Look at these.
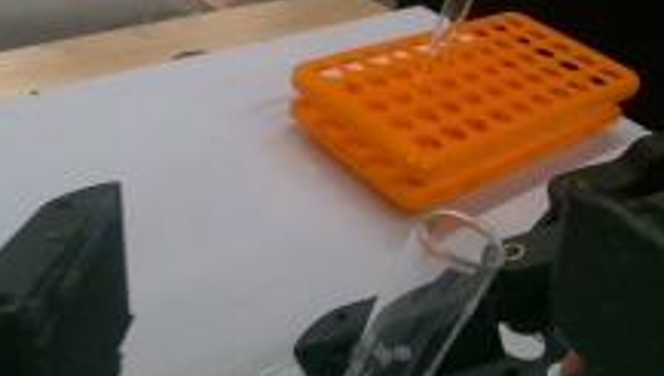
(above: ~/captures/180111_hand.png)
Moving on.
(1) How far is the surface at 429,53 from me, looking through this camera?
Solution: Roughly 0.473 metres.
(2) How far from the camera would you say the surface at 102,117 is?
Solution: Depth: 0.431 metres.
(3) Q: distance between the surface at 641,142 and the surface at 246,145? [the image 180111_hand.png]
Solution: 0.311 metres
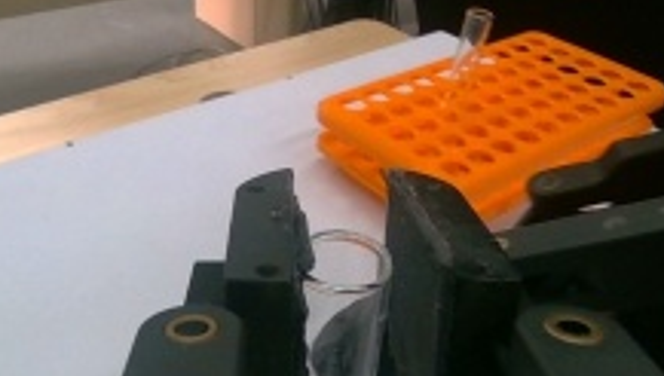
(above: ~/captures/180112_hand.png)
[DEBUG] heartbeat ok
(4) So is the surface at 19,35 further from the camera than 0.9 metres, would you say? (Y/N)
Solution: Y
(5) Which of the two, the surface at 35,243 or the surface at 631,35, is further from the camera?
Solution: The surface at 631,35 lies farther out.
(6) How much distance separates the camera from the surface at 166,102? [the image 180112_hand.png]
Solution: About 0.559 metres from the camera.
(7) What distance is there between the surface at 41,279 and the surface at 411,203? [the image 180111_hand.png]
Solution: About 0.331 metres, straight-line.
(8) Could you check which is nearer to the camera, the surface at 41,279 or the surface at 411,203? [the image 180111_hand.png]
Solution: The surface at 41,279 is nearer the lens.
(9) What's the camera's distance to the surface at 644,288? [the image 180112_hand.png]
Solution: Approximately 0.135 metres.
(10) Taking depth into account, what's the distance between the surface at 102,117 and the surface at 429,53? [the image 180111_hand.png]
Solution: It's about 0.228 metres.
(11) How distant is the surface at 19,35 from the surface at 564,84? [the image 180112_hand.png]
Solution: That's roughly 2.154 metres.
